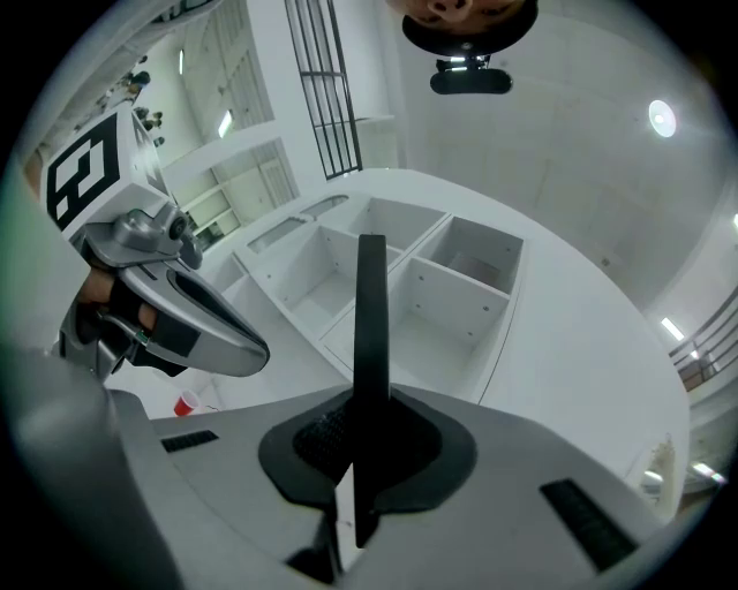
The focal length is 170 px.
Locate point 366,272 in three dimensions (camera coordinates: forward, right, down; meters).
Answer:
(0.106, -0.003, -0.013)

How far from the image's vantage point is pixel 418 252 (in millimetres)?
501

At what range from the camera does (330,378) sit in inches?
22.28

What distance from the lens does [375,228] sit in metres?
1.000

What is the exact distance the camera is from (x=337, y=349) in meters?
0.340

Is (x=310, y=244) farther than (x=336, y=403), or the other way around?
(x=310, y=244)

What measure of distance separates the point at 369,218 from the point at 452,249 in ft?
1.582

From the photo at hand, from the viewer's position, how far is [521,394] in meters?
0.409

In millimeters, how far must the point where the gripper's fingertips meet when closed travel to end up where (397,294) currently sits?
442

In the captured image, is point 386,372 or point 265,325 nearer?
point 386,372

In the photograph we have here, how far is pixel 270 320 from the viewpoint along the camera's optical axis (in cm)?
74.1

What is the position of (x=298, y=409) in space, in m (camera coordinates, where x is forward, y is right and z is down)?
(0.069, -0.033, 0.054)

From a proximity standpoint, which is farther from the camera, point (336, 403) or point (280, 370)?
point (280, 370)

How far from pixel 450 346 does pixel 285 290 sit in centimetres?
71.0

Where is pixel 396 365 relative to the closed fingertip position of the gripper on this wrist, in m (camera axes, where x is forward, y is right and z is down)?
(0.450, 0.094, 0.188)

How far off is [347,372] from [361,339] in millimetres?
251

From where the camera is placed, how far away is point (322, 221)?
73.7 cm

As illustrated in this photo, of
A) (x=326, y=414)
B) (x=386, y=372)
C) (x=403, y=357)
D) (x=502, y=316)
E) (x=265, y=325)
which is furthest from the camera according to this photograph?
(x=265, y=325)

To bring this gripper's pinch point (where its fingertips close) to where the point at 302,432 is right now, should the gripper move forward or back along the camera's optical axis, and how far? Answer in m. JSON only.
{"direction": "back", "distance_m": 0.052}

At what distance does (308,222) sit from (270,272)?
10.73 inches

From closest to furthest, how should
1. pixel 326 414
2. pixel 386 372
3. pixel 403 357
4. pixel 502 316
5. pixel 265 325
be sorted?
pixel 326 414, pixel 386 372, pixel 502 316, pixel 403 357, pixel 265 325

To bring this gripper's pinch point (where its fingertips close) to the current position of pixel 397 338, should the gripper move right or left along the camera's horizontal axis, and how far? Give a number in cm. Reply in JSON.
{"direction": "right", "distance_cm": 10.5}

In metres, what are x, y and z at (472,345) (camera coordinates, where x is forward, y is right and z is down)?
(0.559, 0.364, 0.183)

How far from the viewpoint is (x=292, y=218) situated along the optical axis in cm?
81.8

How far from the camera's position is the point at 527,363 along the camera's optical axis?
456mm

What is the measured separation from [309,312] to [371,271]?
2.308ft

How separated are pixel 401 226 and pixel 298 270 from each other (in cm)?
56.2
